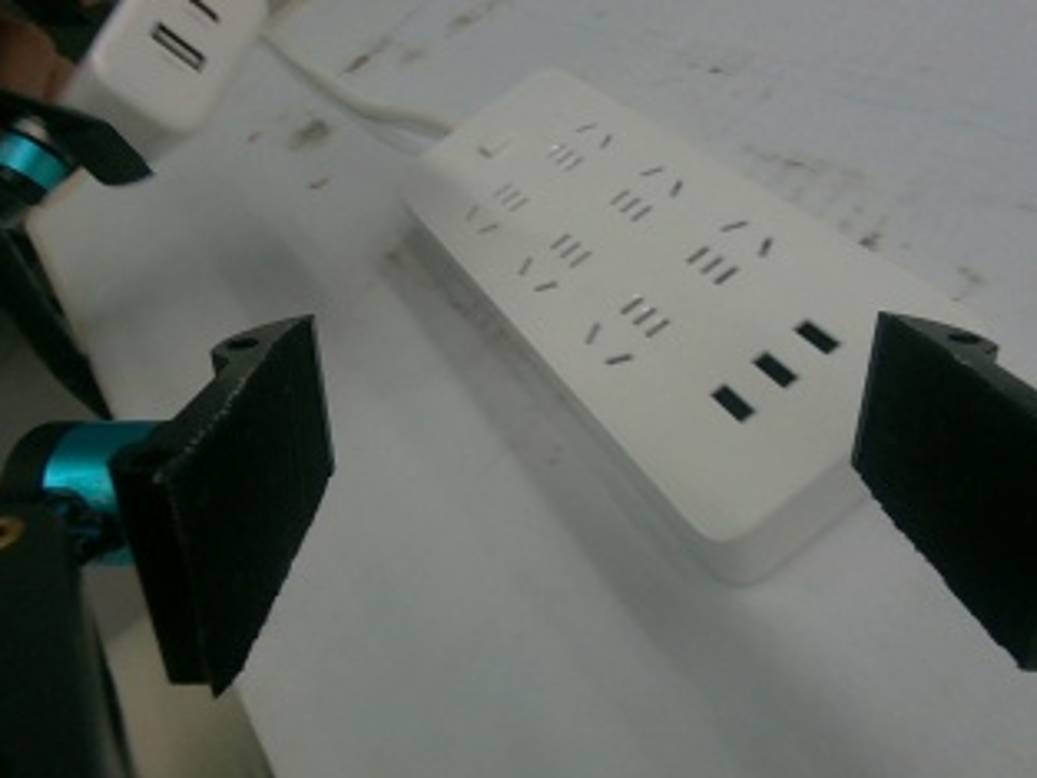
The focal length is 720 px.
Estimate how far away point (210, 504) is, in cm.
7.7
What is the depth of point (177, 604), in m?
0.074
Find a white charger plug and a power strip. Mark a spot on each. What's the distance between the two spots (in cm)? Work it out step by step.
White charger plug: at (167, 48), depth ≈ 17.6 cm
Power strip: at (684, 296), depth ≈ 21.0 cm
Difference across the image ≈ 14.5 cm
Depth difference = 21.0 - 17.6 = 3.4 cm
Straight-line distance = √(difference across the image² + depth difference²) = √(14.5² + 3.4²) = 14.9 cm
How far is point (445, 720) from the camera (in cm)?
19.7
